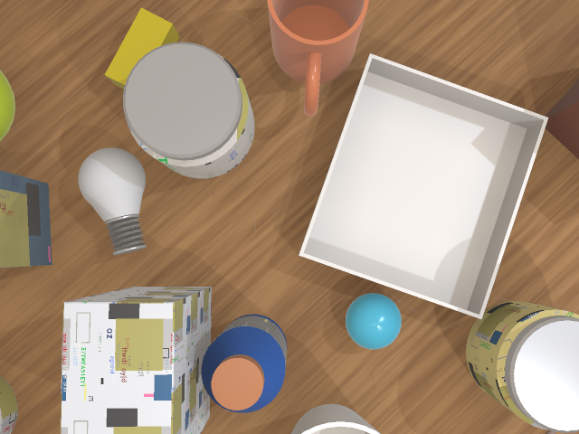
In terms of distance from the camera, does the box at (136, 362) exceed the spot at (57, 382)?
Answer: no
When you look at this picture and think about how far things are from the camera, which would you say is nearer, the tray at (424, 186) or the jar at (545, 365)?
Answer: the jar
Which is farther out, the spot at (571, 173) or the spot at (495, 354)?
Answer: the spot at (571, 173)
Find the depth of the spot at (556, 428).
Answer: around 41.6 cm
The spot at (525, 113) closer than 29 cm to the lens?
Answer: no
